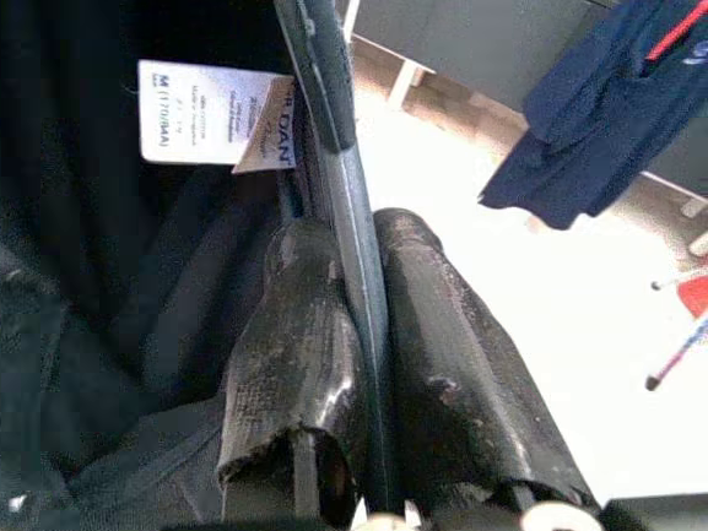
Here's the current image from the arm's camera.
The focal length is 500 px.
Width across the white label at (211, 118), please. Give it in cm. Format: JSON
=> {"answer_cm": 2.2}
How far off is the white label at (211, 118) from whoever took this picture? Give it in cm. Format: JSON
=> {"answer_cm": 11.2}
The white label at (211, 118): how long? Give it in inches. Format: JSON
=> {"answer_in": 1.3}
